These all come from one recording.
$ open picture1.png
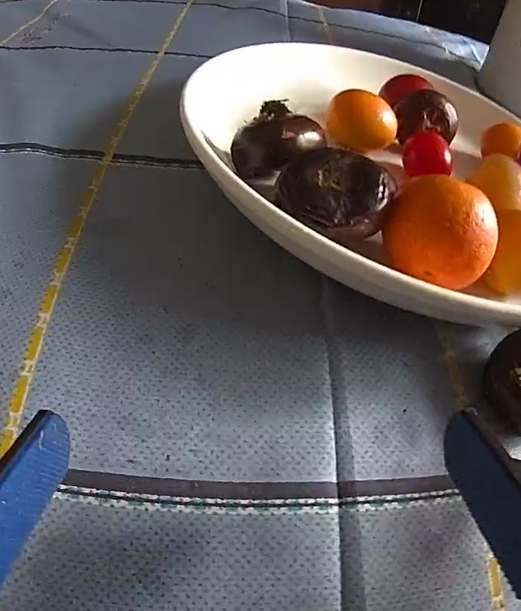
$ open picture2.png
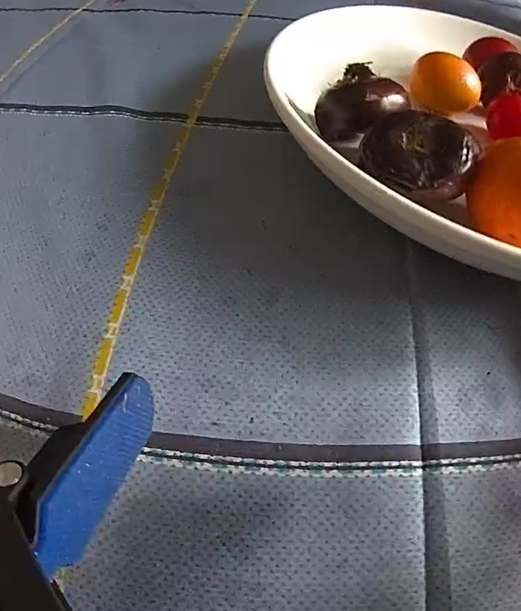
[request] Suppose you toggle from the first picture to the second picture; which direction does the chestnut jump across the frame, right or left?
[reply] right
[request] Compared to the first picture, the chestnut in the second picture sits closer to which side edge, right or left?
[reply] right
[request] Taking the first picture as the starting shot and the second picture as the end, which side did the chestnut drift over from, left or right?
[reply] left
